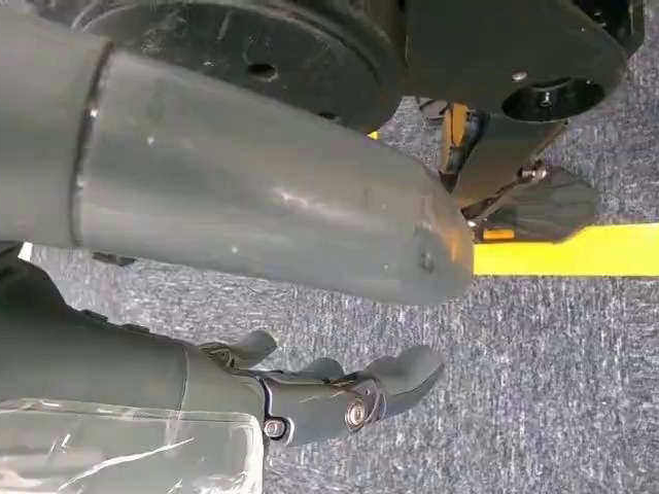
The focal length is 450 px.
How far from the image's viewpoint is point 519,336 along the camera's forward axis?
55.3cm

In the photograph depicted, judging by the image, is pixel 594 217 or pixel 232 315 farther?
pixel 232 315

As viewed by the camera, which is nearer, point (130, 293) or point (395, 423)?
point (395, 423)

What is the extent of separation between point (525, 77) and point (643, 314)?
0.406 metres

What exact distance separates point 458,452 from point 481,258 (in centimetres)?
25.1

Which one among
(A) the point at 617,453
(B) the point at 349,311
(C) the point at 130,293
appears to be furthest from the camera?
(C) the point at 130,293

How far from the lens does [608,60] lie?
7.79 inches

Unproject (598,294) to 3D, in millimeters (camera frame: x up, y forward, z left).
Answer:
(-55, 515, -311)

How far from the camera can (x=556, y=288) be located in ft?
1.768

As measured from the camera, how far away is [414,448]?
0.599 meters

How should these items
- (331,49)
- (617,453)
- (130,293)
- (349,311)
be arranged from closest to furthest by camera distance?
1. (331,49)
2. (617,453)
3. (349,311)
4. (130,293)

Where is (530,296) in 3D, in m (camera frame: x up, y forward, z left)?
(-0.062, 0.553, -0.249)

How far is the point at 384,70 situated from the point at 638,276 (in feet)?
1.626

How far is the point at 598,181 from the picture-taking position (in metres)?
0.531

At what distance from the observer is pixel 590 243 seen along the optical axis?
0.527 m

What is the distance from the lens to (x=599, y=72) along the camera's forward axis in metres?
0.206

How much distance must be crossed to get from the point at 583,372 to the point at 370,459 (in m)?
0.305

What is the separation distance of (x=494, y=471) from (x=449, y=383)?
0.377ft

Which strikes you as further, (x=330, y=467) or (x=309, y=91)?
(x=330, y=467)

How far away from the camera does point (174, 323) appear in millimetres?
865

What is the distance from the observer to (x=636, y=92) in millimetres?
523

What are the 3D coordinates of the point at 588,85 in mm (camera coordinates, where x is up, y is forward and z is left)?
(82, 226, -131)

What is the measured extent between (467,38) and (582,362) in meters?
0.460
